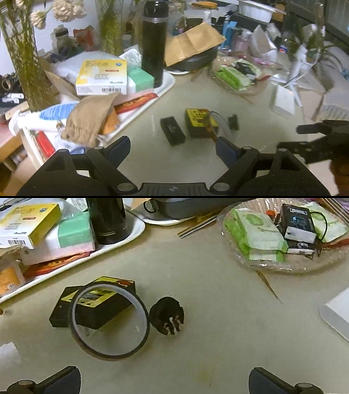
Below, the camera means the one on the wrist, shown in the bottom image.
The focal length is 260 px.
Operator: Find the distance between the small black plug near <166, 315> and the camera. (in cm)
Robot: About 28.1cm.
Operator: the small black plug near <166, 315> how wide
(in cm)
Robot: Roughly 3.9cm.
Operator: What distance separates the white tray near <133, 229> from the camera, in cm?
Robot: The white tray near <133, 229> sits about 48.0cm away.
